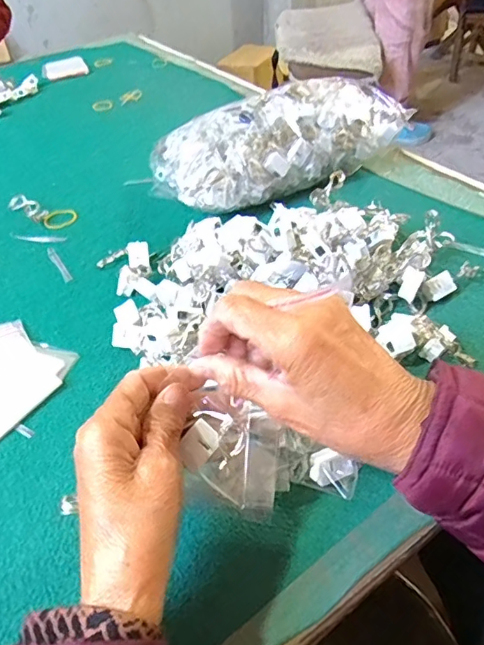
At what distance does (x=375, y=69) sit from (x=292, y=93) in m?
1.150

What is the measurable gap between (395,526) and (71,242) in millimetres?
435

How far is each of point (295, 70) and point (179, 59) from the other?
2.362ft

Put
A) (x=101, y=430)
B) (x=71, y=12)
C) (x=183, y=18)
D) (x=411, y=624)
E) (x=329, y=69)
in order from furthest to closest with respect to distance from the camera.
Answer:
(x=183, y=18) > (x=71, y=12) > (x=329, y=69) > (x=411, y=624) > (x=101, y=430)

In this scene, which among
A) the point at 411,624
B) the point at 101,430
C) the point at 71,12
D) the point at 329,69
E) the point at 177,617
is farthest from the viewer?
the point at 71,12

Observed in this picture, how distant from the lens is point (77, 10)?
1.787 metres

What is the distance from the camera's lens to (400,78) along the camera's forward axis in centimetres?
163.6

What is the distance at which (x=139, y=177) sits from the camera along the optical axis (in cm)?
65.1

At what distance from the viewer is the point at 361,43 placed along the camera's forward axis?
1524 mm

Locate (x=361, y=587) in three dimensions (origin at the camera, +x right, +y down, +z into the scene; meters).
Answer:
(0.069, 0.154, 0.295)

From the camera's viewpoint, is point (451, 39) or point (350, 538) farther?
point (451, 39)

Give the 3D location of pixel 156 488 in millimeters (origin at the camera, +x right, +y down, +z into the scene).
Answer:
(-41, 79, 243)

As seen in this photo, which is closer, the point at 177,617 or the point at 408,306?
the point at 177,617

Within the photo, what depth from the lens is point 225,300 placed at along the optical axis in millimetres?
265

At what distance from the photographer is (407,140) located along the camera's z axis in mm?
1790

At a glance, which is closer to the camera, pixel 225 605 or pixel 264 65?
pixel 225 605

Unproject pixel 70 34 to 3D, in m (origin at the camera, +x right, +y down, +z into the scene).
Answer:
(-0.617, -1.037, 1.823)

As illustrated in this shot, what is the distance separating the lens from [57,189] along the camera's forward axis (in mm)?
646

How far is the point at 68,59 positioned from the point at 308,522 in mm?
1026

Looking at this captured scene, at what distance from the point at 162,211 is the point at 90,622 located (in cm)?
46.4

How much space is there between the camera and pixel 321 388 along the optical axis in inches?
9.71

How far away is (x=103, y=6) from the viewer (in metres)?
1.813

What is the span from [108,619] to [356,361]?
0.161 meters
